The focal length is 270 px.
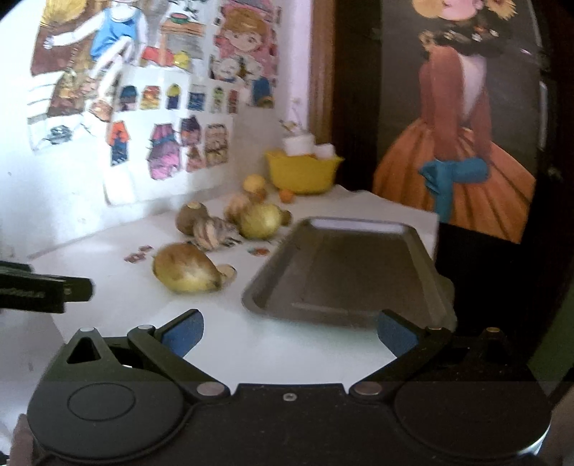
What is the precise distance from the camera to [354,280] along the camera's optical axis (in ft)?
1.019

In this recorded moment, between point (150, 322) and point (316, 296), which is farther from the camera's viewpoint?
point (316, 296)

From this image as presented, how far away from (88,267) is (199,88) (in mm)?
426

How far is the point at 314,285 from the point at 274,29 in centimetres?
75.6

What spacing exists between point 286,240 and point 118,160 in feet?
1.104

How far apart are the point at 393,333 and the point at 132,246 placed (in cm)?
39.3

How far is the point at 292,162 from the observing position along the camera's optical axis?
2.057 ft

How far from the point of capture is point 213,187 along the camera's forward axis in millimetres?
609

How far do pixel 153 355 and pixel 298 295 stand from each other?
0.222 m

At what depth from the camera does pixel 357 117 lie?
88.3cm

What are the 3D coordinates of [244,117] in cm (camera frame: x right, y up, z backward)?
(-11.8, 33.5, -62.9)

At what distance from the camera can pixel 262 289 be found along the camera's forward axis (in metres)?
0.277

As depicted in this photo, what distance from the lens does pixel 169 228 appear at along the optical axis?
0.444 meters

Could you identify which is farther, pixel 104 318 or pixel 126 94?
pixel 126 94

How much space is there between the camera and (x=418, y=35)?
0.636m

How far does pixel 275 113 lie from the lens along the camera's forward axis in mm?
735

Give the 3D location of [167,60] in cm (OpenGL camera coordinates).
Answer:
(-24.3, 37.0, -39.2)

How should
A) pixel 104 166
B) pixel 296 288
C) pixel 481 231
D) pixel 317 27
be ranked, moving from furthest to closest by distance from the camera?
pixel 481 231 → pixel 317 27 → pixel 104 166 → pixel 296 288

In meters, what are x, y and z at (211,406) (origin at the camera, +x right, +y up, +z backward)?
(-0.017, -0.034, -0.048)

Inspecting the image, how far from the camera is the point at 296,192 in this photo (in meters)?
0.684

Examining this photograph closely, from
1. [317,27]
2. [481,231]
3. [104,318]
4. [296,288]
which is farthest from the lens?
[481,231]

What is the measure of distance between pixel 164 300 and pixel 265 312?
0.114 meters

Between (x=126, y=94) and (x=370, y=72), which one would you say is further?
(x=370, y=72)
